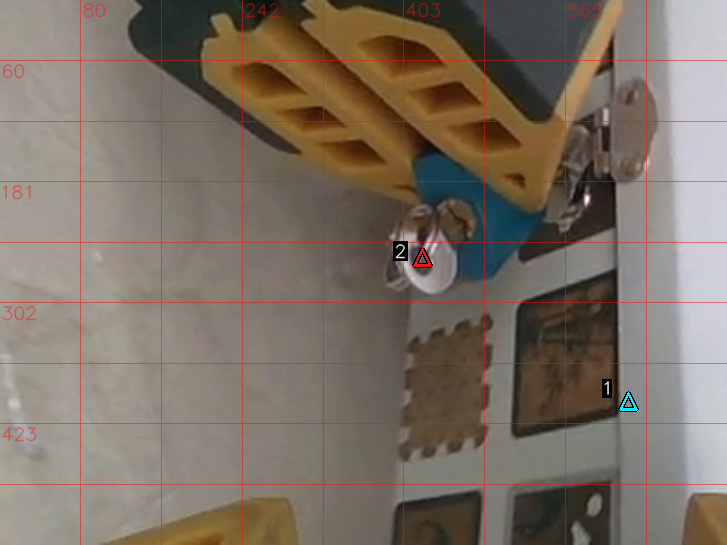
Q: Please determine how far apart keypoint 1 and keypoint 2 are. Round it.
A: 4 cm
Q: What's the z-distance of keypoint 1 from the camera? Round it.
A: 16 cm
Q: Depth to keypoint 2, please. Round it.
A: 16 cm
